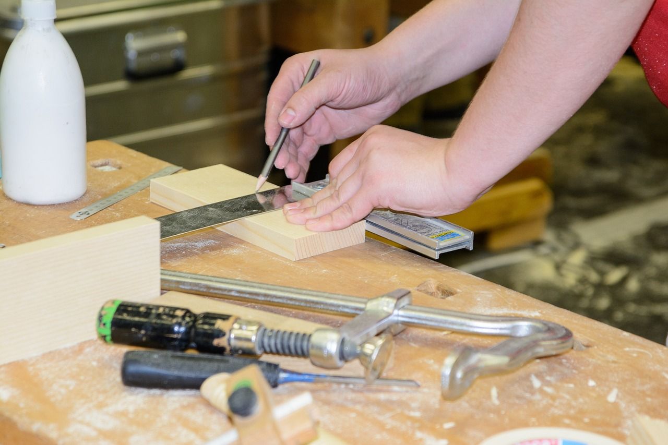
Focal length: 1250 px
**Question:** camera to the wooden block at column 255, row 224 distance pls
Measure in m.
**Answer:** The camera is 0.956 m from the wooden block at column 255, row 224.

